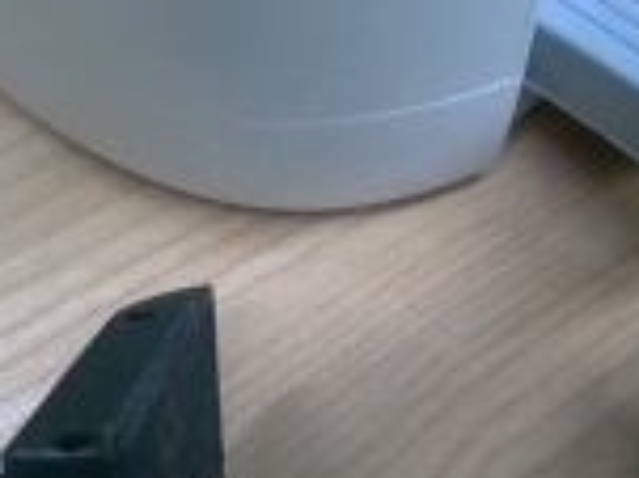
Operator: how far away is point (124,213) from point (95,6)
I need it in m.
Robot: 0.035 meters
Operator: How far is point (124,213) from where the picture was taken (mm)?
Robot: 129 millimeters
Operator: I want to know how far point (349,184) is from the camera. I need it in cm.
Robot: 11.8 centimeters
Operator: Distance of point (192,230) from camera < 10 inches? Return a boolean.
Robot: True
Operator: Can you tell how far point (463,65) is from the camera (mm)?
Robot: 106 millimeters
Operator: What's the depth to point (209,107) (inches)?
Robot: 4.3 inches
